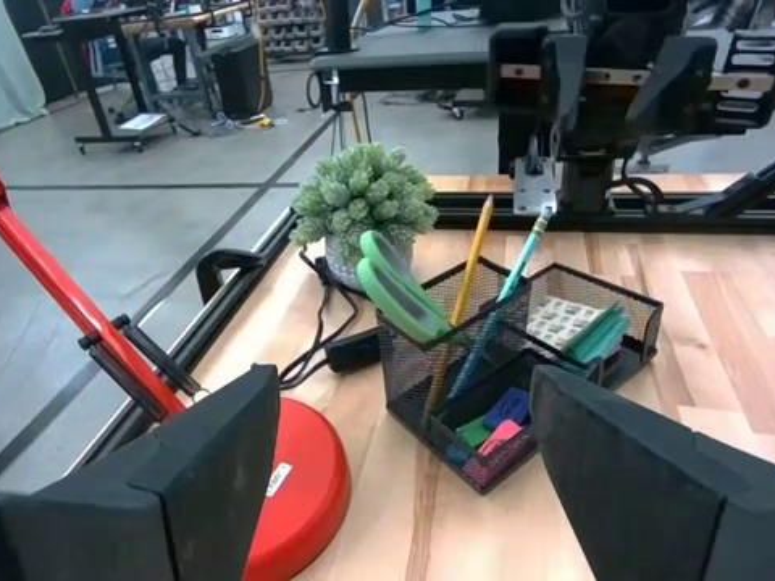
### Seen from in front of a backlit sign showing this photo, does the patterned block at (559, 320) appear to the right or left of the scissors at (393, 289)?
Right

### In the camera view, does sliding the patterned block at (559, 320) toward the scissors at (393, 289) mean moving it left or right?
Left

